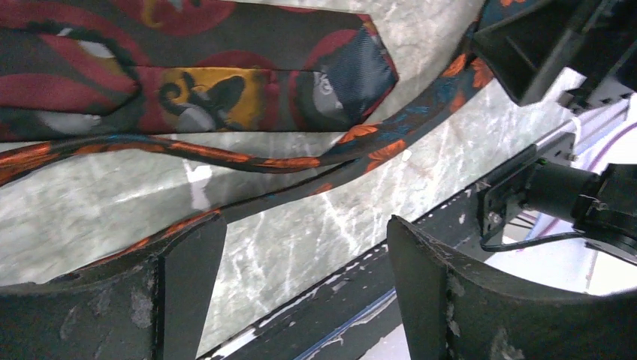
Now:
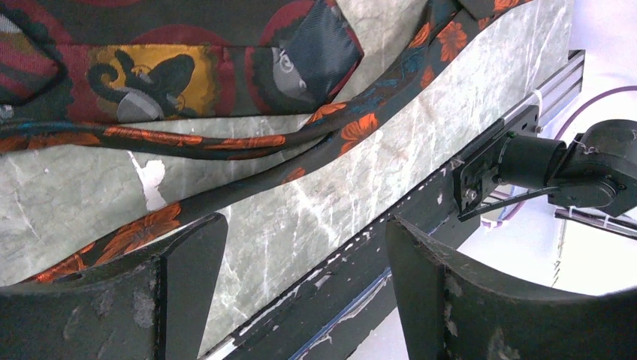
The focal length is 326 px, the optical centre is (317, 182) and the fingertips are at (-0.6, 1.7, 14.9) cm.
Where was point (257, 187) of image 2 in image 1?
[288, 196]
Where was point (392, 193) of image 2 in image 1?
[414, 209]
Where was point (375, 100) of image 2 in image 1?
[404, 128]
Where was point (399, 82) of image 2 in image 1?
[429, 111]
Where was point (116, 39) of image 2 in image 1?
[183, 62]
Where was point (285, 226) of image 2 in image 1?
[310, 232]
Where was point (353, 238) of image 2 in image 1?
[372, 248]
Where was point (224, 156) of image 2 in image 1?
[263, 170]
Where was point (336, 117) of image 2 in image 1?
[366, 142]
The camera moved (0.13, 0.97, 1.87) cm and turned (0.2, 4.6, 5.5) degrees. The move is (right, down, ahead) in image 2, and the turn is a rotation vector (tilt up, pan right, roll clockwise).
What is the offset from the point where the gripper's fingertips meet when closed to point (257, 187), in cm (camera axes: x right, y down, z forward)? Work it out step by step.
In image 1: (288, 196)
Lens distortion: small
Without the rotation = (288, 196) rotated by (-0.2, -4.6, -5.5) degrees = (263, 201)
Parallax in y = 201 - 187 = 14 px
Pixels from centre = 201 - 182 = 19 px
Depth = (focal length * move down - pixels from centre * move ahead) / parallax = (326 * 0.97 - 19 * 1.87) / 14 = (316.22 - 35.53) / 14 = 280.69 / 14 = 20.0 cm
Right of the camera = (x - centre x) * depth / focal length = (257 - 317) * 20.0 / 326 = -3.7 cm
Down from the camera = (y - centre y) * depth / focal length = (187 - 182) * 20.0 / 326 = 0.3 cm
From the fingertips = (right, down, depth) - fingertips = (-3.7, 0.3, 20.0) - (-0.6, 1.7, 14.9) = (-3.1, -1.4, 5.1) cm
Between the fingers? no
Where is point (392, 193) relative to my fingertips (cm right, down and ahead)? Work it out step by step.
In image 1: (414, 209)
Lens distortion: small
Without the rotation = (414, 209) rotated by (-0.2, -4.6, -5.5) degrees = (388, 202)
Parallax in y = 202 - 193 = 9 px, too small to triangulate
Depth ~ 30.4 cm
Right of the camera = (x - centre x) * depth / focal length = (392 - 317) * 30.4 / 326 = 7.0 cm
Down from the camera = (y - centre y) * depth / focal length = (193 - 182) * 30.4 / 326 = 1.0 cm
From the fingertips = (right, down, depth) - fingertips = (7.0, 1.0, 30.4) - (-0.6, 1.7, 14.9) = (7.6, -0.7, 15.5) cm
Between the fingers? no
